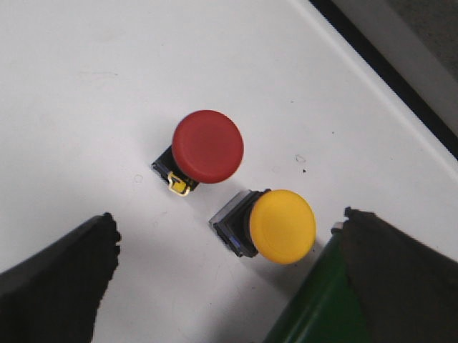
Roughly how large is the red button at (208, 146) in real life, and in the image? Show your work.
Actual span ≈ 3.7 cm
Edges: (177, 126), (238, 166)
Span in pixels = sqrt((238 - 177)^2 + (166 - 126)^2) = 73 px
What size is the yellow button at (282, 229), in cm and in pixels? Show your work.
Actual span ≈ 3.8 cm
Edges: (282, 190), (282, 263)
Span in pixels = 263 - 190 = 73 px
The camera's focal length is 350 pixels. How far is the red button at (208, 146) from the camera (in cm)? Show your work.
Distance = focal length * actual span / span in pixels = 350 * 3.7 / 73 = 17.7 cm
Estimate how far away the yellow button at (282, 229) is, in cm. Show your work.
Distance = focal length * actual span / span in pixels = 350 * 3.8 / 73 = 18.2 cm
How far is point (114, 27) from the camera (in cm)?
25.1
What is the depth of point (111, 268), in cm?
10.8
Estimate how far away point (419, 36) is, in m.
0.276
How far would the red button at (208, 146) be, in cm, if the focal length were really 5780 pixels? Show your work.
Distance = focal length * actual span / span in pixels = 5780 * 3.7 / 73 = 293.0 cm
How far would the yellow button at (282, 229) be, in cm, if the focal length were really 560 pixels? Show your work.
Distance = focal length * actual span / span in pixels = 560 * 3.8 / 73 = 29.2 cm
